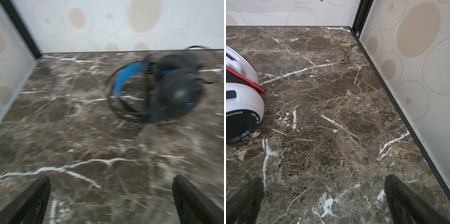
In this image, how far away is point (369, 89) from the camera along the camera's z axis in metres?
0.321

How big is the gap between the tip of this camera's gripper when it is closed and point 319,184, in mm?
119

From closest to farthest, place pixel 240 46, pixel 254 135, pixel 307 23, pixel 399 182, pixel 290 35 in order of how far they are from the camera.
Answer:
1. pixel 399 182
2. pixel 254 135
3. pixel 240 46
4. pixel 290 35
5. pixel 307 23

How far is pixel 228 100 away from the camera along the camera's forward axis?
0.444 ft

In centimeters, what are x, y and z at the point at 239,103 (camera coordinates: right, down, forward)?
(-12.1, -1.0, 14.2)

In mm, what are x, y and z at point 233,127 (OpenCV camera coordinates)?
(-139, 19, 154)

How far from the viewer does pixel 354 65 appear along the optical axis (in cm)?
35.0

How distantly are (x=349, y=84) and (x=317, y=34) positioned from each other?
0.643 ft

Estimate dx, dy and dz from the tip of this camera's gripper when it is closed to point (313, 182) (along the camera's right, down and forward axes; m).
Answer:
(-0.028, 0.055, 0.101)

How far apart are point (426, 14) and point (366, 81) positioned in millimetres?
174

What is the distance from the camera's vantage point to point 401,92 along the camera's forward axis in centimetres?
37.8

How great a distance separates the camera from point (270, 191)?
0.577ft

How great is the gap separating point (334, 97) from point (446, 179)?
11.98 inches

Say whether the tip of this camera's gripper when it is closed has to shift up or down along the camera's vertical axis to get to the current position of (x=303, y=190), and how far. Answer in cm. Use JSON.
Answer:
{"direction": "down", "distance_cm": 6.3}

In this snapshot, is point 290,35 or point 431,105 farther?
point 290,35

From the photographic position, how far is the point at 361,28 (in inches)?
18.62

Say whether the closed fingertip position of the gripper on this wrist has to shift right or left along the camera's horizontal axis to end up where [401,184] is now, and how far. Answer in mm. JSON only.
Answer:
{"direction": "right", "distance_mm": 51}

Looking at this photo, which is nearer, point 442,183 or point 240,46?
point 442,183

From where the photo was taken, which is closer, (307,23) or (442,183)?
(442,183)

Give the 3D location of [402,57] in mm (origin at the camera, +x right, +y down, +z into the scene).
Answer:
(171, -138, 357)

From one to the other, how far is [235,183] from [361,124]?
0.754ft

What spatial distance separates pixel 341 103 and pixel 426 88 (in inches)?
8.09

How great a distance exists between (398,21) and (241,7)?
1.426 feet

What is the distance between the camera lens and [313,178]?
19.9 centimetres

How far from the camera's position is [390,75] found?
1.319 ft

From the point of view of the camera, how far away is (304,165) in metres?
0.204

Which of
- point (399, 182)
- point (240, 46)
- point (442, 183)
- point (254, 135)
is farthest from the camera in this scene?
point (240, 46)
